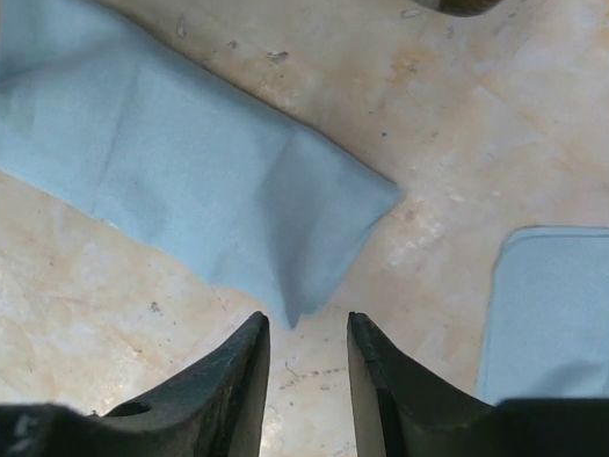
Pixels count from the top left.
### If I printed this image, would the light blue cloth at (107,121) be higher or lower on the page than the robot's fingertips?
higher

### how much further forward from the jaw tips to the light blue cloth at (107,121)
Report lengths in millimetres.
47 mm

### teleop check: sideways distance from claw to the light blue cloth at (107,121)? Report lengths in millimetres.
left 65 mm

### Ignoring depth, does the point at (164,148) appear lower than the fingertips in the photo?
no

